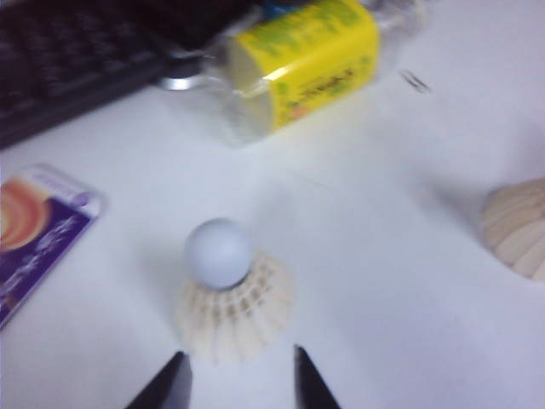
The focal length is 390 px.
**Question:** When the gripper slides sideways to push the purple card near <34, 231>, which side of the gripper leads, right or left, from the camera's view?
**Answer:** left

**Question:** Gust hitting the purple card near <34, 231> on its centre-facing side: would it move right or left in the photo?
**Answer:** left

